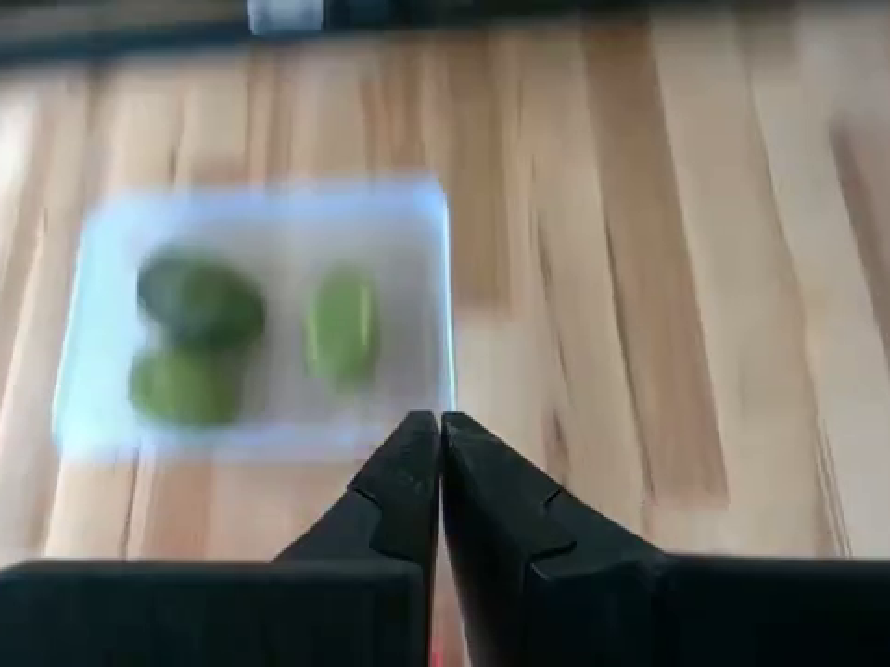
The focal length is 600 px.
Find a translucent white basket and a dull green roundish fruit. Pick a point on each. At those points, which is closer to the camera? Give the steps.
Translucent white basket: at (303, 228), depth ≈ 37.4 cm
Dull green roundish fruit: at (201, 297), depth ≈ 31.5 cm
Depths: 31.5 < 37.4
Closer to the camera: dull green roundish fruit
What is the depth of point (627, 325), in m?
0.330
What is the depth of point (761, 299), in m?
0.326
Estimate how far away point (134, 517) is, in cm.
32.4
